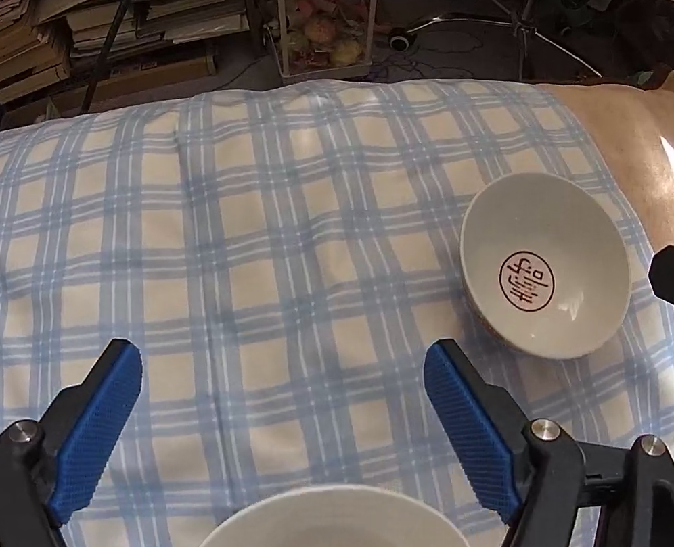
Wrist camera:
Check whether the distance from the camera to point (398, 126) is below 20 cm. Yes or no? No.
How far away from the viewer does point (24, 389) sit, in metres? 0.208 m.
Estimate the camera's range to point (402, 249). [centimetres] 26.7 cm.
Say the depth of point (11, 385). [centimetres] 20.9 cm.
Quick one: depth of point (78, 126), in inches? 12.1 in.
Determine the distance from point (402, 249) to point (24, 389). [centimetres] 26.6 cm.
